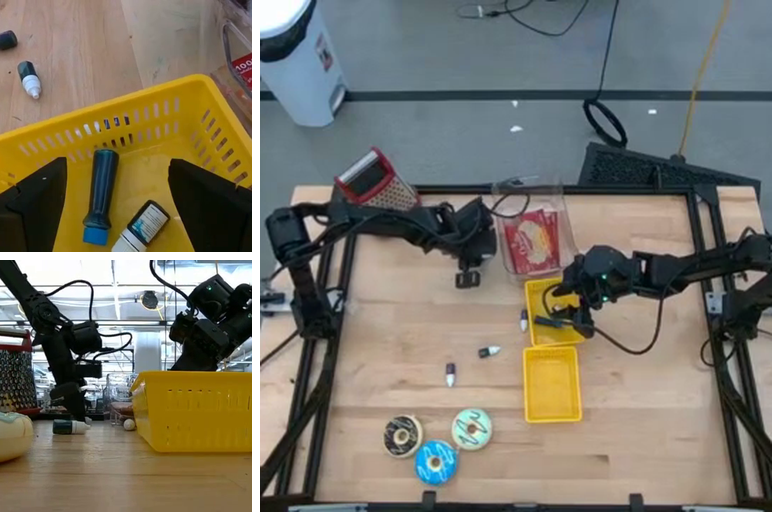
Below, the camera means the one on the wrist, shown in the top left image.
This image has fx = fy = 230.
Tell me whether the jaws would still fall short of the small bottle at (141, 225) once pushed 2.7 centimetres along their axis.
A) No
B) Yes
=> A)
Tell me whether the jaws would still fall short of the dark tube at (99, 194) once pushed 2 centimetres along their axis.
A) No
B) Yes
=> B)
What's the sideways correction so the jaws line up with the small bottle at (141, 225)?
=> Right: 1.9 centimetres
